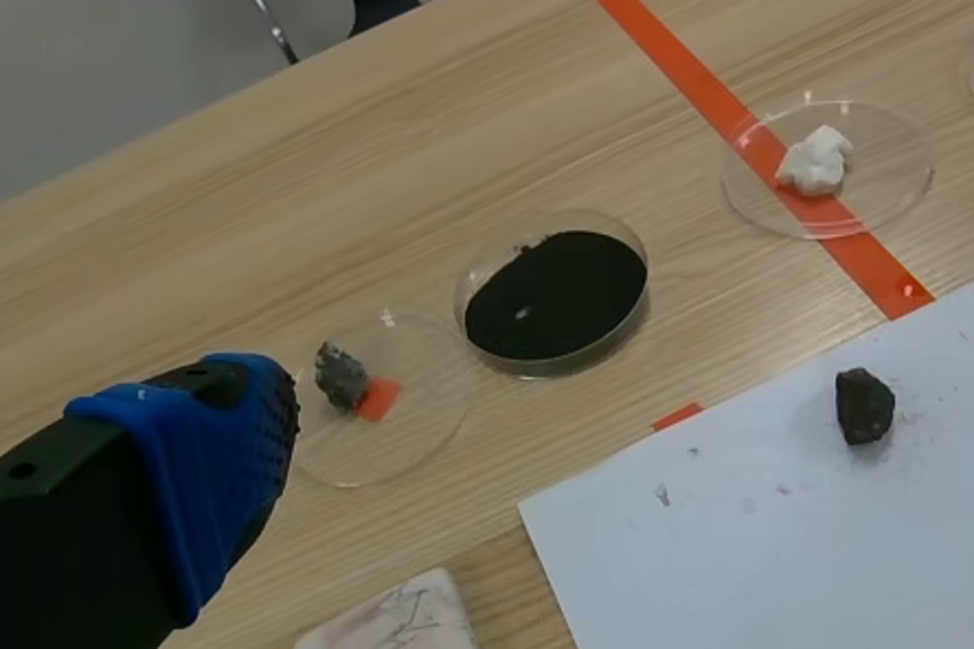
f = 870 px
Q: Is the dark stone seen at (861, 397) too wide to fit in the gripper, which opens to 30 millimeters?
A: no
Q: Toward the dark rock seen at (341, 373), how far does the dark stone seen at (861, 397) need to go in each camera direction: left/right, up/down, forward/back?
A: 199 millimeters left / 10 millimeters up / 72 millimeters forward
